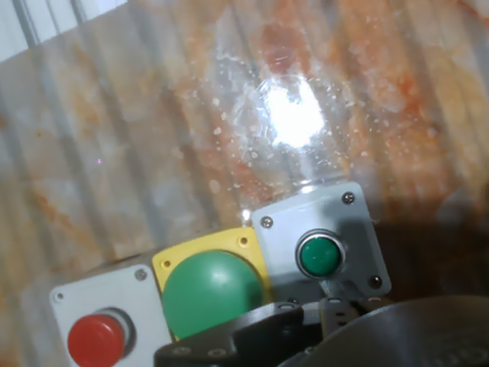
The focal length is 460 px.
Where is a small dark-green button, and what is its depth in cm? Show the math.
Position in the image: (319, 251)
Edges: (300, 257), (340, 257)
Size in pixels = 340 − 300 = 40 px
Actual size ≈ 2.4 cm
Distance = focal length × actual size ÷ size in pixels = 460 × 2.4 ÷ 40 = 27.6 cm
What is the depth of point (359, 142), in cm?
34.4
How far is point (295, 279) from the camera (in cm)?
28.0
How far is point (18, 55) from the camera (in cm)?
36.8
